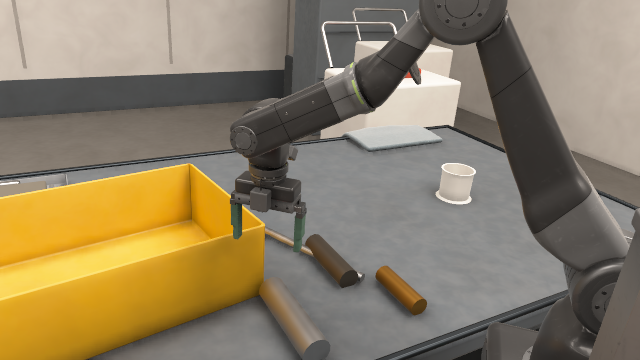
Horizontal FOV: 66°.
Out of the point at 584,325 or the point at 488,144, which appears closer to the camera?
the point at 584,325

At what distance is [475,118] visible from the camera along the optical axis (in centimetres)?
561.8

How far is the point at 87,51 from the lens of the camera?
4.701 metres

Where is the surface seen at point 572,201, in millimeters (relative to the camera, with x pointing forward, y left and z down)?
(612, -314, 27)

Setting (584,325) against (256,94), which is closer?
(584,325)

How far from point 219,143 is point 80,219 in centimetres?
316.3

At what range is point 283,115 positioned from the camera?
2.343 ft

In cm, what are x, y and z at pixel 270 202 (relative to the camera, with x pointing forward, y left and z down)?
(86.0, 8.6, 3.9)

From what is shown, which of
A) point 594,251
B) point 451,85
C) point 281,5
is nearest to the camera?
point 594,251

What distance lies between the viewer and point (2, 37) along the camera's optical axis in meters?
4.344

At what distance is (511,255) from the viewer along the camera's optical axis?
52.99 inches

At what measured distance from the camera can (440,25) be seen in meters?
0.586

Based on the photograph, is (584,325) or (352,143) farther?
(352,143)

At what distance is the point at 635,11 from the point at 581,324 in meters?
4.376

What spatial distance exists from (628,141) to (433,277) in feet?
12.832

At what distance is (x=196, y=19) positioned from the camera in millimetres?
5059

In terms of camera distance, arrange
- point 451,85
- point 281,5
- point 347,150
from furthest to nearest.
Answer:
point 281,5
point 451,85
point 347,150

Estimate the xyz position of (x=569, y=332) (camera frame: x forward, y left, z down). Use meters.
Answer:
(0.683, -0.346, 0.211)

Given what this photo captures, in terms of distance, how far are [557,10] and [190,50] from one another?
11.972 feet

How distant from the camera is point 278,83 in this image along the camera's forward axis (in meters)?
5.767

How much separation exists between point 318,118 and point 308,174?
3.534 ft

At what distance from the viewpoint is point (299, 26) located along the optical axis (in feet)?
15.015

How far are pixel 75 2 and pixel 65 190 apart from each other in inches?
160.27
